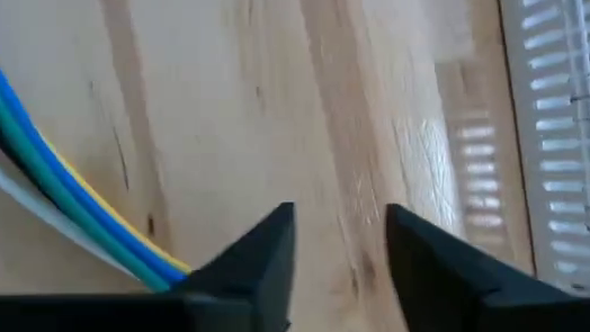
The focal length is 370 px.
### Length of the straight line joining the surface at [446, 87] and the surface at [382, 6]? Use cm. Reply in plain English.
Straight-line distance, the surface at [446, 87] to the surface at [382, 6]: 6.5 centimeters.

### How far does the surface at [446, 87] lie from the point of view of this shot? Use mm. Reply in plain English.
The camera sees the surface at [446, 87] at a depth of 225 millimeters.

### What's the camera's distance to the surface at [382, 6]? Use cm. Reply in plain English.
The depth of the surface at [382, 6] is 20.3 centimeters.

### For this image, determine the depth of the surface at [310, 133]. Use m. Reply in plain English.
Looking through the camera, the surface at [310, 133] is about 0.177 meters away.

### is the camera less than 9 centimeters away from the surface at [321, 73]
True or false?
false

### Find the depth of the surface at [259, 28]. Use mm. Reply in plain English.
The surface at [259, 28] is at a depth of 167 millimeters.

